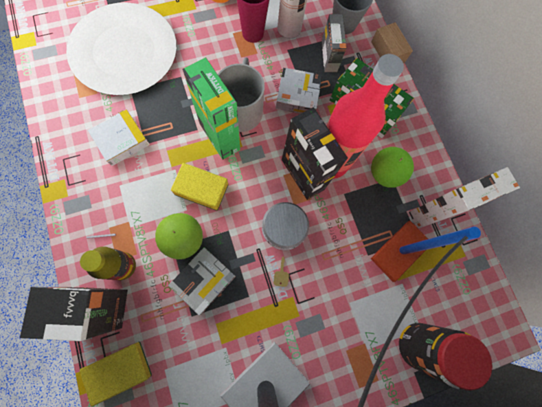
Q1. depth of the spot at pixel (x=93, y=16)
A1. 71.8 centimetres

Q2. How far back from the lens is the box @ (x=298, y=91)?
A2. 68.4 centimetres

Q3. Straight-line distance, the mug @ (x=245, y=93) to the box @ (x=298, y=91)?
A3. 10.9 centimetres

